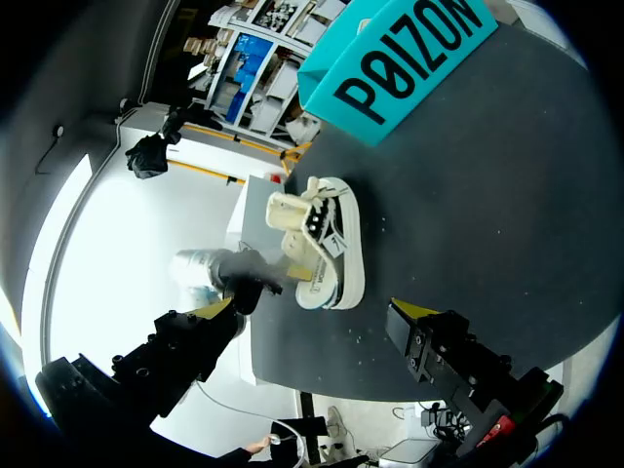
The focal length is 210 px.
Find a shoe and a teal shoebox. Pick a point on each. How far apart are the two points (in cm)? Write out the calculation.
Shoe: pixel (319, 219), depth: about 32.6 cm
Teal shoebox: pixel (382, 72), depth: about 22.6 cm
Gap in the image plane: about 23.7 cm
Depth gap = 32.6 - 22.6 = 10.0 cm
Distance = sqrt(gap in the image plane^2 + depth gap^2) = sqrt(23.7^2 + 10.0^2) = 25.7 cm
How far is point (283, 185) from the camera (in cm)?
76.1
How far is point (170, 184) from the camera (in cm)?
179.9
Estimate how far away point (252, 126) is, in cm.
212.4
